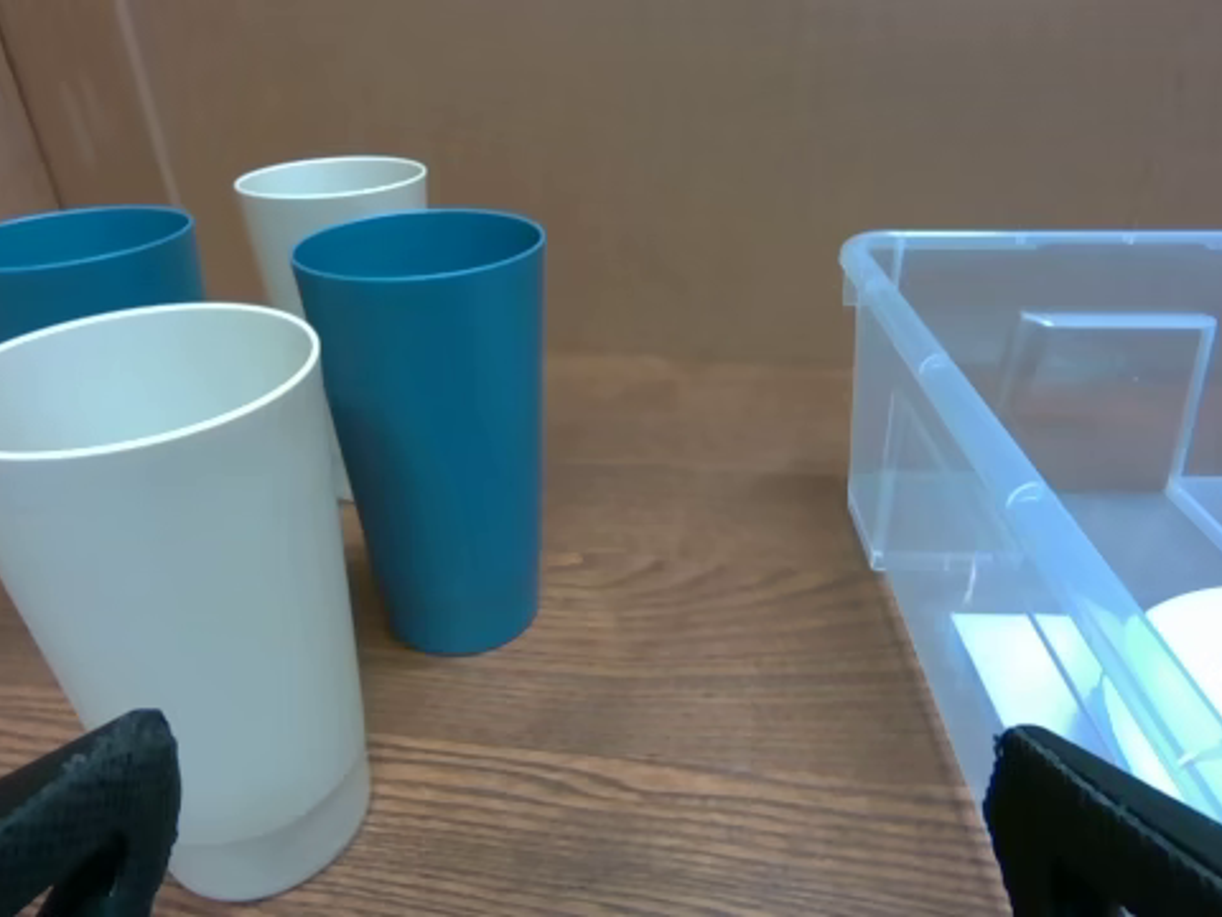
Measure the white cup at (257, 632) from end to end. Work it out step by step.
True size: about 17.5 cm
Edge pixels: (79, 321), (363, 816)
Apparent size = sqrt((363 - 79)^2 + (816 - 321)^2) = 571 px
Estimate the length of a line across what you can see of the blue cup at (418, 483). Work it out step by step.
True size: about 17.8 cm
Edge pixels: (418, 212), (418, 648)
Apparent size = 648 - 212 = 436 px
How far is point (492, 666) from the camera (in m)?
0.342
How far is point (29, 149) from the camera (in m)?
0.611
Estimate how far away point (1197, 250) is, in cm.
36.5
